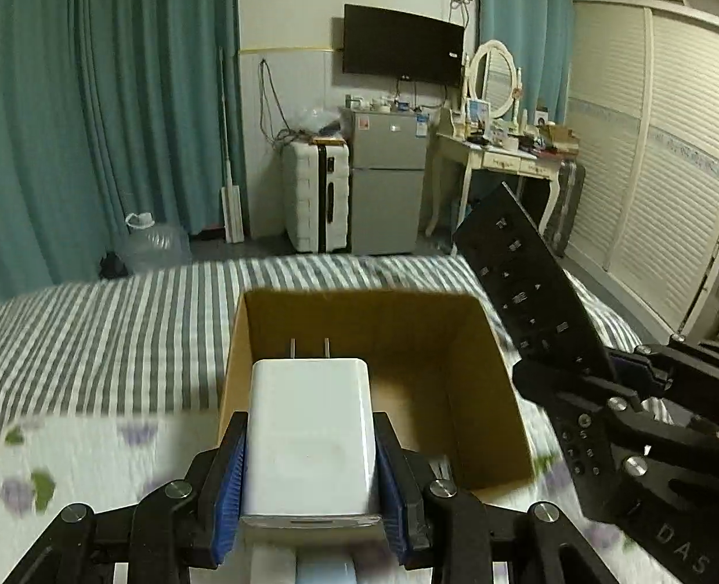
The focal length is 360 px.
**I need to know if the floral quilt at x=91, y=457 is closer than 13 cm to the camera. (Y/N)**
N.

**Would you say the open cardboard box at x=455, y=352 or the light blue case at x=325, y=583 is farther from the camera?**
The open cardboard box.

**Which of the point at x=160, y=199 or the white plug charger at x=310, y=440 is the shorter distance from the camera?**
The white plug charger at x=310, y=440.

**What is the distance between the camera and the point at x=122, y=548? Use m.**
About 0.048 m.

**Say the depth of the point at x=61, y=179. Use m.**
About 1.223 m.

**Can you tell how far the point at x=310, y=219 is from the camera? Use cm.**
About 176.5 cm.

